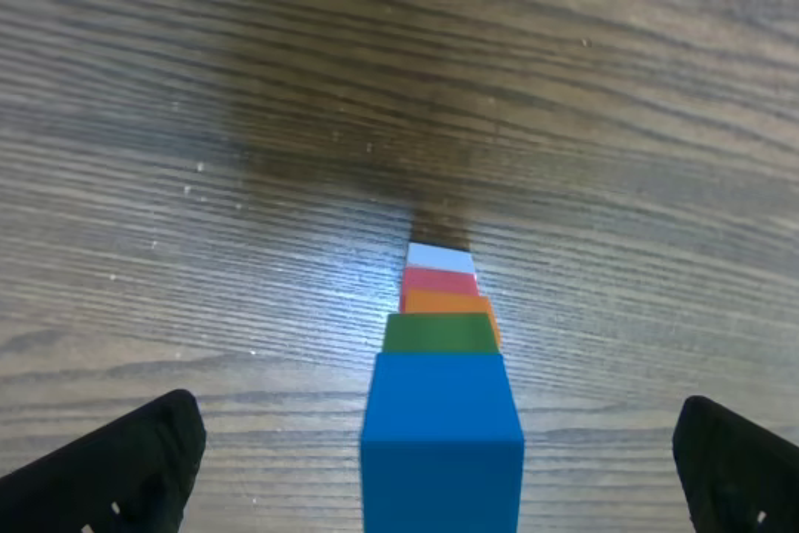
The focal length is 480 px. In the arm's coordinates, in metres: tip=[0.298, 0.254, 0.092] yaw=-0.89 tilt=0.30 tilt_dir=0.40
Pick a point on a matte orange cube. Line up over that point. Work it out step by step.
Matte orange cube: pixel (423, 301)
Spot straight below the gripper: (440, 415)
Error right in the image ≈ -0.004 m
Error up in the image ≈ 0.007 m
Image right, in the arm's axes = (cos(yaw), sin(yaw)) = (cos(-0.89), sin(-0.89)) = (0.629, -0.777)
Image up, in the arm's axes = (-sin(yaw), cos(yaw)) = (0.777, 0.629)
Move = error right × image right + error up × image up = -0.004 × (0.629, -0.777) + 0.007 × (0.777, 0.629) = (0.003, 0.008) m
New position = tip + move = (0.298, 0.254) + (0.003, 0.008) = (0.301, 0.262) m
Distance to move = √(0.003² + 0.008²) = 0.009 m
Lined up already (within 0.02 m)? 0.009 < 0.02, so yes
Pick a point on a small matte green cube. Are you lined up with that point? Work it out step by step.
Small matte green cube: pixel (419, 333)
Spot straight below the gripper: (440, 415)
Error right in the image ≈ -0.004 m
Error up in the image ≈ 0.007 m
Image right, in the arm's axes = (cos(yaw), sin(yaw)) = (cos(-0.89), sin(-0.89)) = (0.629, -0.777)
Image up, in the arm's axes = (-sin(yaw), cos(yaw)) = (0.777, 0.629)
Move = error right × image right + error up × image up = -0.004 × (0.629, -0.777) + 0.007 × (0.777, 0.629) = (0.003, 0.008) m
New position = tip + move = (0.298, 0.254) + (0.003, 0.008) = (0.301, 0.262) m
Distance to move = √(0.003² + 0.008²) = 0.009 m
Lined up (within 0.02 m)? 0.009 < 0.02, so yes
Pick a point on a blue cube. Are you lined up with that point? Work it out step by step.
Blue cube: pixel (443, 436)
Spot straight below the gripper: (440, 415)
Error right in the image ≈ 0.000 m
Error up in the image ≈ 0.005 m, ignoring height (the point only appears below the landing spot because of the viewpoint)
Image right, in the arm's axes = (cos(yaw), sin(yaw)) = (cos(-0.89), sin(-0.89)) = (0.629, -0.777)
Image up, in the arm's axes = (-sin(yaw), cos(yaw)) = (0.777, 0.629)
Move = error right × image right + error up × image up = 0.000 × (0.629, -0.777) + 0.005 × (0.777, 0.629) = (0.004, 0.003) m
New position = tip + move = (0.298, 0.254) + (0.004, 0.003) = (0.302, 0.257) m
Distance to move = √(0.004² + 0.003²) = 0.005 m
Lined up (within 0.02 m)? 0.005 < 0.02, so yes
